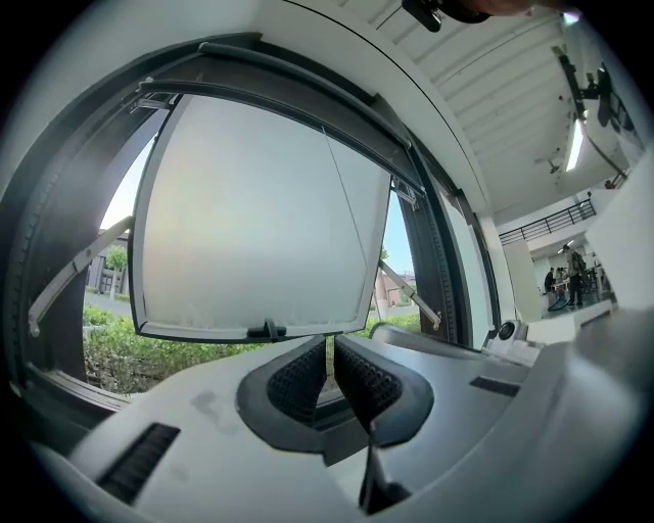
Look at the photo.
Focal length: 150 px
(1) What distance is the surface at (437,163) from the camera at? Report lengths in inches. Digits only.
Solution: 51.8
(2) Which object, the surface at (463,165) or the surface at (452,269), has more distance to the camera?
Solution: surface at (463,165)
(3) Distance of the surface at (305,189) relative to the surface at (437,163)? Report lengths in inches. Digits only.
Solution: 67.5
